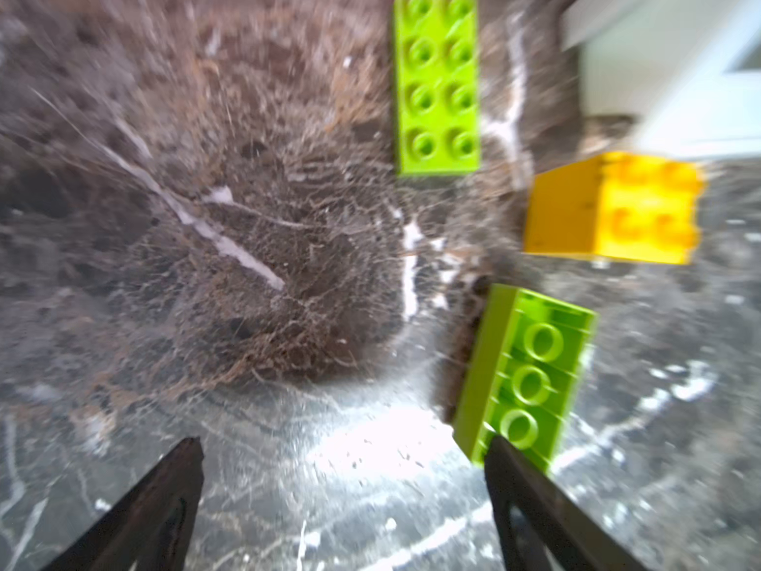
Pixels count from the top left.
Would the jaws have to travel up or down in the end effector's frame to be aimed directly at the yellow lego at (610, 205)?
Move the gripper up.
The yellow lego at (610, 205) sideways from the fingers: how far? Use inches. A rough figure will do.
4 in right, roughly.
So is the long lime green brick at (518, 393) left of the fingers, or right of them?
Hmm, right.
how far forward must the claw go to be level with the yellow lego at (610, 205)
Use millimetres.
42 mm in the pointing direction.
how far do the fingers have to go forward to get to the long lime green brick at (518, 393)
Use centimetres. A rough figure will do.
Roughly 3 cm ahead of the tips.
